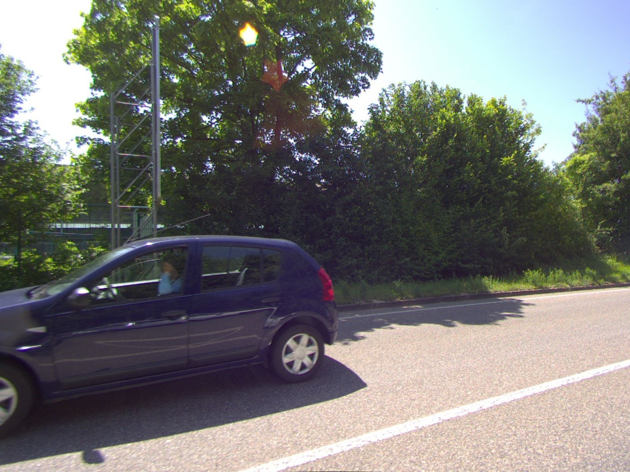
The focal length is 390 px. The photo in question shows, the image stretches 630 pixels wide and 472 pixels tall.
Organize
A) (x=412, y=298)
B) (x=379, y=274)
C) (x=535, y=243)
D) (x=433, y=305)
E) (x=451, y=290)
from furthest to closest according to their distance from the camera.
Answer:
(x=535, y=243) > (x=451, y=290) > (x=412, y=298) > (x=433, y=305) > (x=379, y=274)

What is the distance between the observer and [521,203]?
15.2 metres

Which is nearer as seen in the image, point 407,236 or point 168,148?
point 168,148

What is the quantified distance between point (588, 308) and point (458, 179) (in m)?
7.80

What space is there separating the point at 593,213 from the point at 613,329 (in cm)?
1942

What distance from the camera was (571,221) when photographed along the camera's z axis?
17.3 m

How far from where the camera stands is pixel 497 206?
555 inches

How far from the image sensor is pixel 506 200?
14.5 metres

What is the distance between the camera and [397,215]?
518 inches

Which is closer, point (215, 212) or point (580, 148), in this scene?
point (215, 212)

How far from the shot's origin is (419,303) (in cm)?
819

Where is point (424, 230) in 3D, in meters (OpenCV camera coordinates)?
(3.82, -0.18, 13.32)

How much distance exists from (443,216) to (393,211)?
6.80ft

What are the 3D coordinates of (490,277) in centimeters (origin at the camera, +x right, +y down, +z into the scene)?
(503, 115, 1084)

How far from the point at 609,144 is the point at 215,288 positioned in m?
23.8

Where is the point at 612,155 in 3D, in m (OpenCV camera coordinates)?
(16.33, -4.26, 20.45)

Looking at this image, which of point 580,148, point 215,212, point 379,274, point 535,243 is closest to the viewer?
point 379,274

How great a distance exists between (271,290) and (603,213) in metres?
23.1

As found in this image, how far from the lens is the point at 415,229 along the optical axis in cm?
1309

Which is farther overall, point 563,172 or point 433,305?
point 563,172

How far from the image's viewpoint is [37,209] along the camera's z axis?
1031 centimetres

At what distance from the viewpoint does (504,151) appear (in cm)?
1460

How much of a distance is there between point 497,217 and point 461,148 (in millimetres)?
2899
